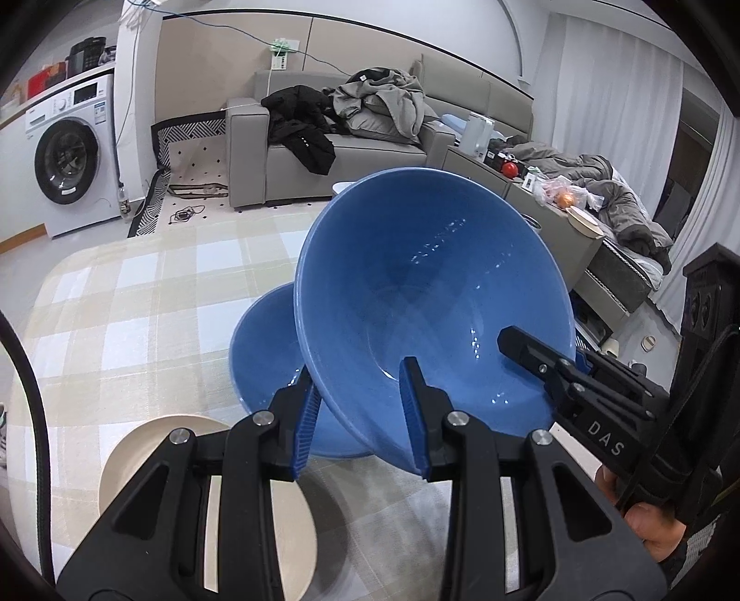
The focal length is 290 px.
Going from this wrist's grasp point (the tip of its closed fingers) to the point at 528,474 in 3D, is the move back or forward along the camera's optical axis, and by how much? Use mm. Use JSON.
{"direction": "back", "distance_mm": 73}

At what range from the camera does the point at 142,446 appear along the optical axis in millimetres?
198

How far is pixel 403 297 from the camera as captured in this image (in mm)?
213

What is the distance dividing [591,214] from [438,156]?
1.26m

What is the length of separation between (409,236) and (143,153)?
202.8 centimetres

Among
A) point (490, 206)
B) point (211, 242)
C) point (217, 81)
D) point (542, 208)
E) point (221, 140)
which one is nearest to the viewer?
point (490, 206)

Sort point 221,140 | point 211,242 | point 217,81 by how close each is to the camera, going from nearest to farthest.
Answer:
point 211,242 < point 217,81 < point 221,140

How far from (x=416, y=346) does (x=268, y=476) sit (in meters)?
0.16

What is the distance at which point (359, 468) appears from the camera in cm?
26.1

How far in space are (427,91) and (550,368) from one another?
3.04 metres

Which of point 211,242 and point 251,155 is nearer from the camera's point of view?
point 211,242

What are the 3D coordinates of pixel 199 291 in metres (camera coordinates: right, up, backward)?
(-0.259, 0.005, -0.406)

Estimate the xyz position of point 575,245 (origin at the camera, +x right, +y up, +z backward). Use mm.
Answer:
(1048, 235, -1061)

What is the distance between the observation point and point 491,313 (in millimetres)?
205

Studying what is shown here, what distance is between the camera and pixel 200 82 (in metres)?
1.48

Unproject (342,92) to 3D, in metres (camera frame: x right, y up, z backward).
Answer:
(-0.130, 1.582, -1.805)

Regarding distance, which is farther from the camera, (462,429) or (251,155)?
(251,155)

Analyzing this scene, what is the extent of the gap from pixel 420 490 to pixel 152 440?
0.29 metres

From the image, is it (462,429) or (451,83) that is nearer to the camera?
(462,429)

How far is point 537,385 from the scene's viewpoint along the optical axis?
148 mm

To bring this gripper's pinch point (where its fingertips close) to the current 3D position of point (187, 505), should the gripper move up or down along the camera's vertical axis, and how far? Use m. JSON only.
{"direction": "down", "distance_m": 0.020}

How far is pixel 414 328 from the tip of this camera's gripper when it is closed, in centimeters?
9.3

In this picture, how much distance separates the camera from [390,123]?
188.2cm

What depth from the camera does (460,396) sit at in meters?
0.18

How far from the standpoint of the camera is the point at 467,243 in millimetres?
208

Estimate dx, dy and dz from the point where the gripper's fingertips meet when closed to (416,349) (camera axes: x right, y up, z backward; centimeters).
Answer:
(4.3, -0.7, -7.5)

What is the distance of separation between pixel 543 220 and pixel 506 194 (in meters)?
0.27
